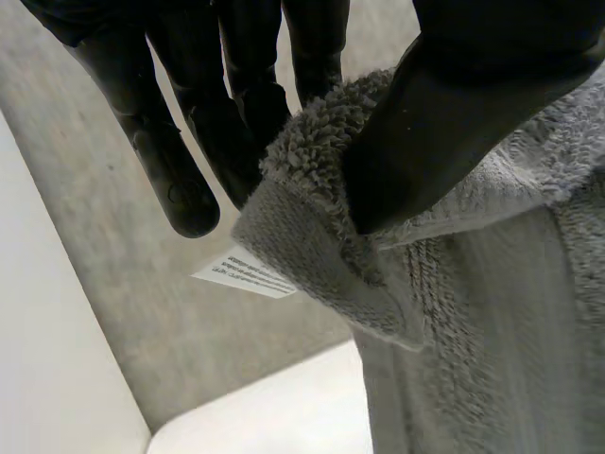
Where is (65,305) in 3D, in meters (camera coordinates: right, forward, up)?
(-0.376, 0.582, -0.120)

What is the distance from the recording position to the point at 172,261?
26.46 inches

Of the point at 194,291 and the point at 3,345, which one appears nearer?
the point at 3,345

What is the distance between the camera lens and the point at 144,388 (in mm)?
681

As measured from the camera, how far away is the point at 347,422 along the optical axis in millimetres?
518

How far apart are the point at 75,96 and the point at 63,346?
40.8cm

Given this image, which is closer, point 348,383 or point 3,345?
point 3,345

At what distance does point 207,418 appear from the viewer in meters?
0.649

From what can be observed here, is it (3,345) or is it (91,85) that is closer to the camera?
(3,345)

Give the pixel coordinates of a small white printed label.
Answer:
(244, 274)

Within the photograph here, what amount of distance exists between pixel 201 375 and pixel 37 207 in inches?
16.14

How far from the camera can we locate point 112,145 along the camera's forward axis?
2.100 ft

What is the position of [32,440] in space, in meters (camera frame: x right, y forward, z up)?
(-0.314, 0.428, -0.244)

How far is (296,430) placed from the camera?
0.536 meters

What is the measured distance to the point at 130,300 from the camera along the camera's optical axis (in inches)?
26.23

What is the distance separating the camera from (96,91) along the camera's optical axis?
630 mm

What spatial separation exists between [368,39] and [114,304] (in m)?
0.679

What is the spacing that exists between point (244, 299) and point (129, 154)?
0.331 meters
